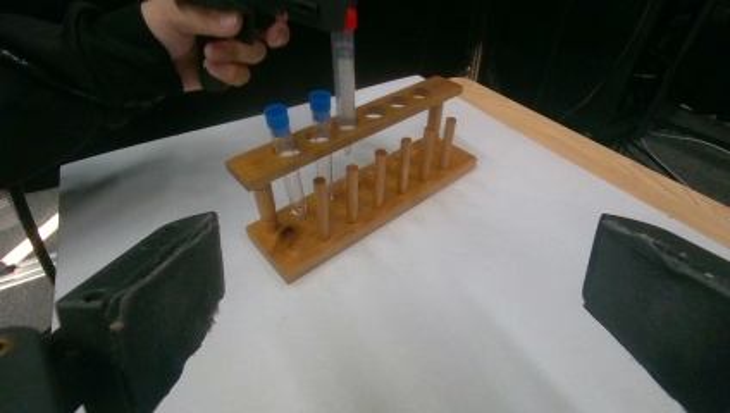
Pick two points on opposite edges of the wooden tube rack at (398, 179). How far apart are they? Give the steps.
True size ≈ 20.3 cm
Edge pixels: (250, 224), (451, 143)
Apparent size = sqrt((451 - 250)^2 + (224 - 143)^2) = 217 px
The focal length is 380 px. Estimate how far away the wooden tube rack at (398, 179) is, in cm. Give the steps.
Depth = focal length * true size / apparent size = 380 * 20.3 / 217 = 35.5 cm
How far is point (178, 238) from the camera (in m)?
0.07
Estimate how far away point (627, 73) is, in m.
1.32
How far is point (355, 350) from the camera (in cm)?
25.3
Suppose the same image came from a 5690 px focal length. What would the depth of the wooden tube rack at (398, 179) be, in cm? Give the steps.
Depth = focal length * true size / apparent size = 5690 * 20.3 / 217 = 532.3 cm
